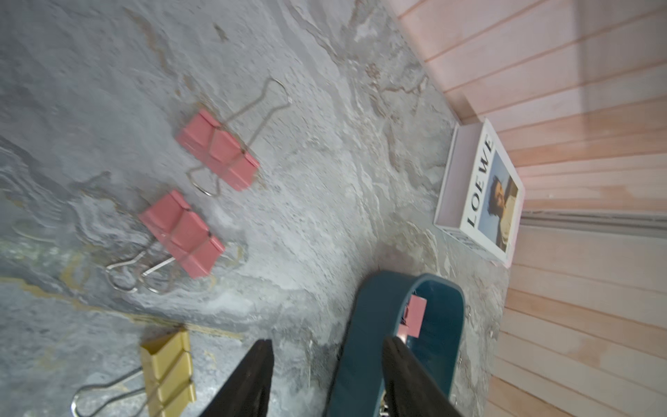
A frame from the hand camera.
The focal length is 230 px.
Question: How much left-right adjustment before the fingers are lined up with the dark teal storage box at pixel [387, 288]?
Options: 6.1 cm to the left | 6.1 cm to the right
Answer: 6.1 cm to the right

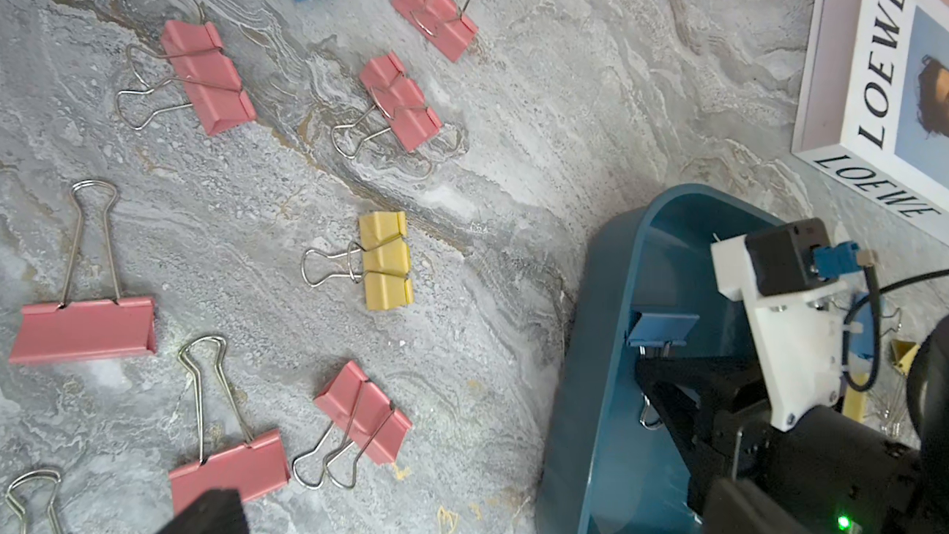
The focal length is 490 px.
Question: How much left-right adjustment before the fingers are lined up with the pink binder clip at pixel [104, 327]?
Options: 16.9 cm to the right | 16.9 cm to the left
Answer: 16.9 cm to the left

